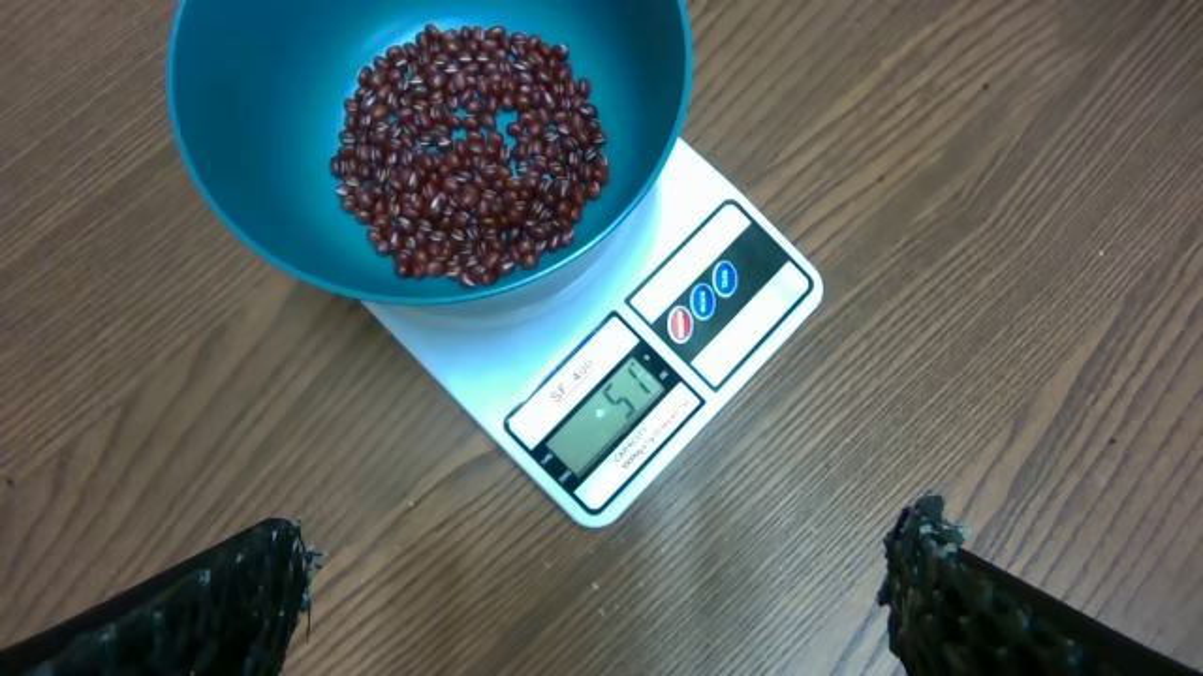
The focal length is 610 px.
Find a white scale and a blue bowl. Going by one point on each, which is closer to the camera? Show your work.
White scale: at (594, 363), depth ≈ 25.9 cm
Blue bowl: at (269, 57), depth ≈ 22.9 cm
Depths: 22.9 < 25.9
Answer: blue bowl
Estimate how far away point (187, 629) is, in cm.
7.1
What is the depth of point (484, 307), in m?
0.258
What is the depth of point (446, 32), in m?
0.261
